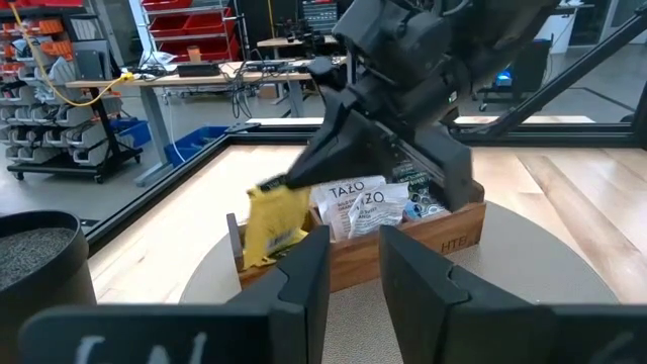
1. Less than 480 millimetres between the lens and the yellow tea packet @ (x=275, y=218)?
Yes.
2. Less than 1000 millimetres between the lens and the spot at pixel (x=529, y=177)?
Yes.
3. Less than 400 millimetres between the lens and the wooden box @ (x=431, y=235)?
Yes.
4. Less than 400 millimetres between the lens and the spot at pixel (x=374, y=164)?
Yes.
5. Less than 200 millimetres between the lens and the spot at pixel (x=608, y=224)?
No.
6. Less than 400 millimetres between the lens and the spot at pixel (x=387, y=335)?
Yes.
